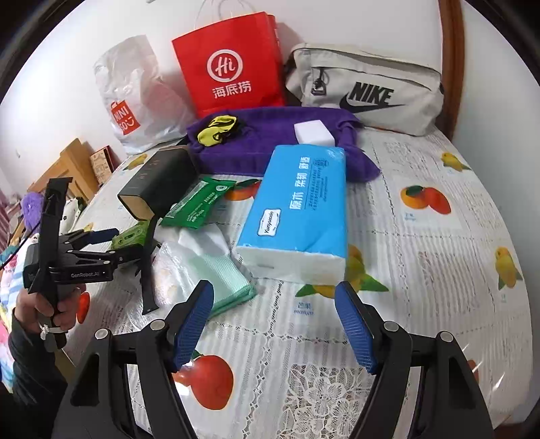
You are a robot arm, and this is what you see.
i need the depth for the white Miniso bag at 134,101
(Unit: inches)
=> 13.3 in
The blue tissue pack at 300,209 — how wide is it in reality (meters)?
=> 0.085 m
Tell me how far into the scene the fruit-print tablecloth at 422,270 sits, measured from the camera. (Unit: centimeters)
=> 17.4 cm
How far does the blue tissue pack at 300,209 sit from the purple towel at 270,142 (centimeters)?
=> 23.8 cm
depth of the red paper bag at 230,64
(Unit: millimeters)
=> 351 mm
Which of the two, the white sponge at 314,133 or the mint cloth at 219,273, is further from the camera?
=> The white sponge
